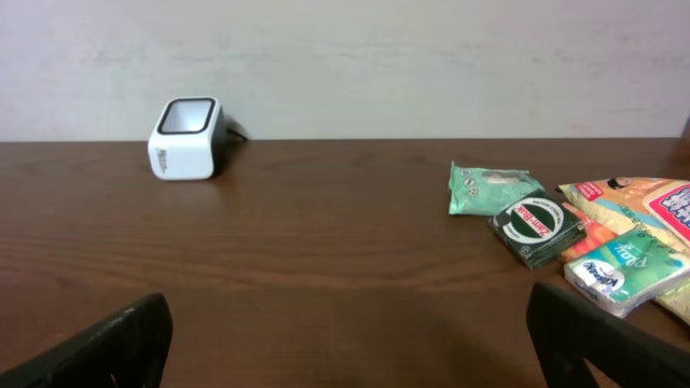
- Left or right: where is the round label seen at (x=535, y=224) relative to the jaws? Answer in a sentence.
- Measured against the claw, the round label seen at (x=535, y=224) lies right.
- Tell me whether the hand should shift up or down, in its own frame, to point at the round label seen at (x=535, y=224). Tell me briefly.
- It's down in the gripper's frame.
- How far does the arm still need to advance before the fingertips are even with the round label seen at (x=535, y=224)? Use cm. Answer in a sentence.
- The remaining forward travel before the fingers are even with the round label seen at (x=535, y=224) is 23.4 cm.
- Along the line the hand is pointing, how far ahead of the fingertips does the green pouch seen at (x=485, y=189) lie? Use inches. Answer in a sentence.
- Only counting the approach direction, the green pouch seen at (x=485, y=189) is forward of the fingertip plane by 12.0 in.
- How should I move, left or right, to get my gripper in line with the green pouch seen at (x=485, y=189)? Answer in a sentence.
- To grasp the green pouch seen at (x=485, y=189), the jaws have to slide right.
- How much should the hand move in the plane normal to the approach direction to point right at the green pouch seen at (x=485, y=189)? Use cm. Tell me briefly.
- The gripper should go 16.7 cm right and 9.6 cm down.
